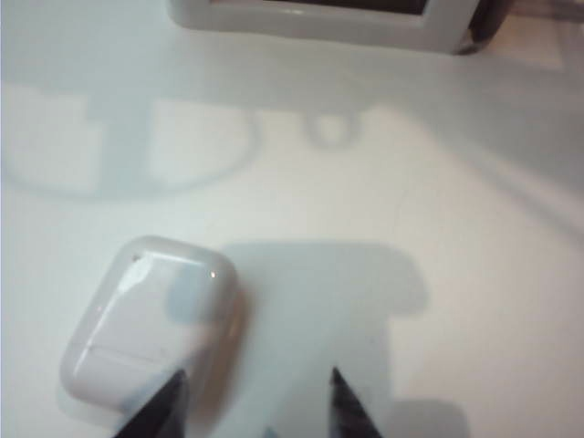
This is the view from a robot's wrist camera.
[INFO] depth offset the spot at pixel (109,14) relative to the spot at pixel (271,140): 32 millimeters
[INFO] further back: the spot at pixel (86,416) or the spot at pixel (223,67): the spot at pixel (223,67)
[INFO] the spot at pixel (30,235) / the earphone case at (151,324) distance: 72 millimeters
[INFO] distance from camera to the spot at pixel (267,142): 181 millimeters
